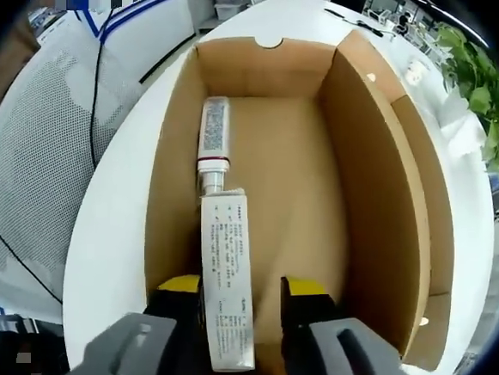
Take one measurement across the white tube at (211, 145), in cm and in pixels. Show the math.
Actual span ~ 2.7 cm
Edge pixels: (198, 145), (228, 146)
Apparent span = sqrt((228 - 198)**2 + (146 - 145)**2) = 30 px
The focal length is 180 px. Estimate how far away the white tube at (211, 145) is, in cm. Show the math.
Distance = focal length * actual span / apparent span = 180 * 2.7 / 30 = 16.2 cm
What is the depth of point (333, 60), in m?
0.141
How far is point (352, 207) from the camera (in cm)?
15.0
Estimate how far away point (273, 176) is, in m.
0.176
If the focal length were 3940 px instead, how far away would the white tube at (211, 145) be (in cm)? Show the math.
Distance = focal length * actual span / apparent span = 3940 * 2.7 / 30 = 354.6 cm
